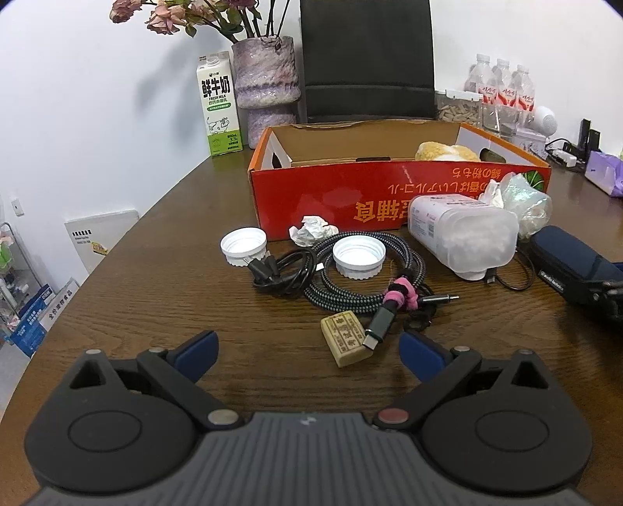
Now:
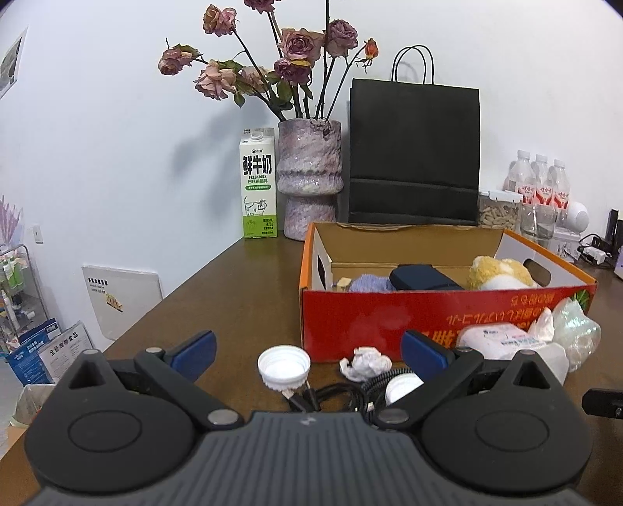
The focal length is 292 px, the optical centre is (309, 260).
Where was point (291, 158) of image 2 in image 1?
[246, 75]
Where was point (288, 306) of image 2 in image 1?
[251, 201]
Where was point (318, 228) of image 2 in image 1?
[275, 131]
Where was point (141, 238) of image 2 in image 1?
[115, 179]
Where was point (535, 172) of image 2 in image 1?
[496, 75]
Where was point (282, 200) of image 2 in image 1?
[244, 115]
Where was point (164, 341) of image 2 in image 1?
[143, 249]
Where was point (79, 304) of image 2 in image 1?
[67, 261]
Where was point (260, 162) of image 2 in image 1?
[218, 83]
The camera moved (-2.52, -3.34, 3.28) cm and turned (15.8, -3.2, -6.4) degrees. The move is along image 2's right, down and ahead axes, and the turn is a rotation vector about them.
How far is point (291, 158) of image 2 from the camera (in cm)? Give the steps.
In image 1: (246, 75)
Lens distortion: too large to triangulate
Estimated depth ≈ 52.5 cm
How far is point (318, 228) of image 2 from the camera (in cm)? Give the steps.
In image 1: (275, 131)
Lens distortion: too large to triangulate
Estimated depth ≈ 42.5 cm
